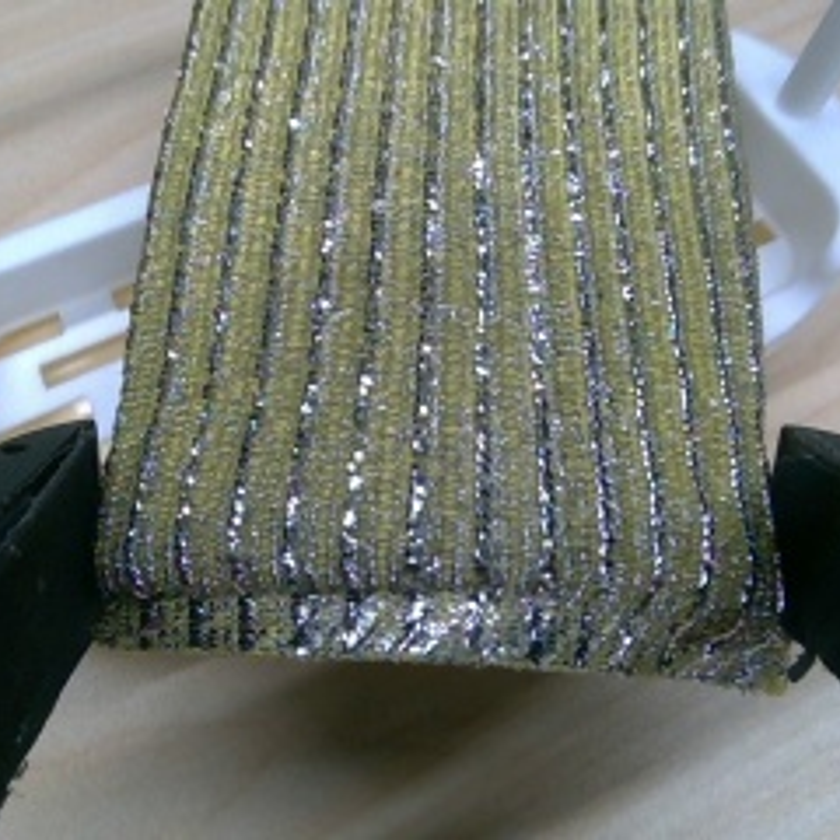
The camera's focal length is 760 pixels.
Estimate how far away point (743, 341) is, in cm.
8.7
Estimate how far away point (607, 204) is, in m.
0.09
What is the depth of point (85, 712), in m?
0.12
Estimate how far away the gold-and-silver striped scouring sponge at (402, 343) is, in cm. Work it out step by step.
Real size ≈ 7.3 cm
Edges: (131, 343), (757, 343)
Apparent size = 757 − 131 = 626 px
Distance = focal length × real size / apparent size = 760 × 7.3 / 626 = 8.9 cm
